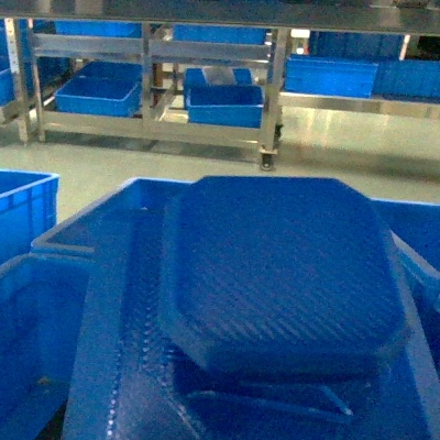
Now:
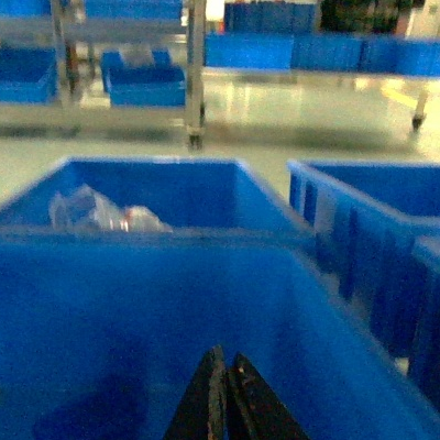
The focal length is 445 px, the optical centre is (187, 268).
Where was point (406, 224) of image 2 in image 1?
[434, 278]
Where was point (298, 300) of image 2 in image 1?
hidden
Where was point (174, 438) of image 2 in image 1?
on the gripper
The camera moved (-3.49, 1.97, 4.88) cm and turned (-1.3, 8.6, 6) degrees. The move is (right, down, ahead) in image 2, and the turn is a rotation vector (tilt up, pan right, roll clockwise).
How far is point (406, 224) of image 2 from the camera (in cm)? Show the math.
Same point in image 1: (434, 278)
Lens distortion: small
Corrected for the turn = (434, 278) rotated by (1.3, -8.6, -6) degrees = (352, 247)
Parallax in x = 352 − 406 = -54 px
Pixels from centre = 352 − 187 = 165 px
Depth = (focal length × move right − pixels from centre × move ahead) ÷ parallax = (445 × (-3.49) − 165 × 4.88) ÷ (-54) = (-1553.05 − 805.2) ÷ (-54) = -2358.25 ÷ (-54) = 43.7 cm
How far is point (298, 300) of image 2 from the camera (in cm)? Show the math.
Same point in image 1: hidden, so can't triangulate
Depth ≈ 36.4 cm
